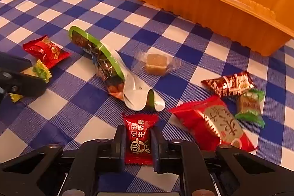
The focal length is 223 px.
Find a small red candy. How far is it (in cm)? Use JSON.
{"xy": [139, 138], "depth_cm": 13.3}
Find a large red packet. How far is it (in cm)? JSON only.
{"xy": [215, 123], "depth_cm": 15.5}
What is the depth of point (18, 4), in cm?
31.0
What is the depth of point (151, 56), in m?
0.228
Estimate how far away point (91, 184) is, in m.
0.063
